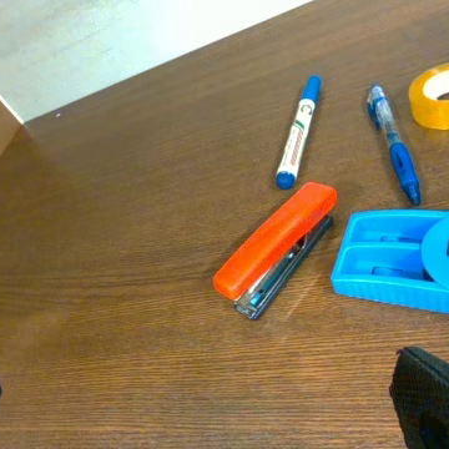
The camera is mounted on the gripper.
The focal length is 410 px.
**Question:** How far apart sideways are the gripper tips and the marker at column 301, row 126, and in what direction?
a) 86 millimetres right
b) 86 millimetres left
**Answer:** a) 86 millimetres right

**Question:** Does the blue pen at column 378, row 105 sit on the left-hand side of the gripper in this picture?
a) Yes
b) No
**Answer:** b) No

**Question:** Would lining up on the orange stapler mean heading right?
a) Yes
b) No
**Answer:** a) Yes

**Question:** In the tool frame, what's the up/down move from the current aim to the blue pen at column 378, row 105 (millimeters)?
**Answer:** 16 millimetres up

**Question:** How far in the gripper's pointing direction does the blue pen at column 378, row 105 lie beyond the fingertips?
a) 34 millimetres
b) 67 millimetres
c) 133 millimetres
d) 265 millimetres
**Answer:** d) 265 millimetres

